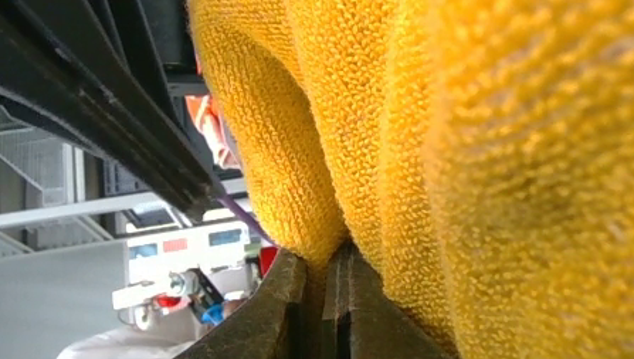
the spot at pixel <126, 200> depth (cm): 220
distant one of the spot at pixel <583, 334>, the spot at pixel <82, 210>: spot at pixel <82, 210>
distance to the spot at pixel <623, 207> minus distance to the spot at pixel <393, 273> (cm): -5
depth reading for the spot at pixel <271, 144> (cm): 14
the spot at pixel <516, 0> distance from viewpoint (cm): 7
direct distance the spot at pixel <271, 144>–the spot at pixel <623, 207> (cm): 9
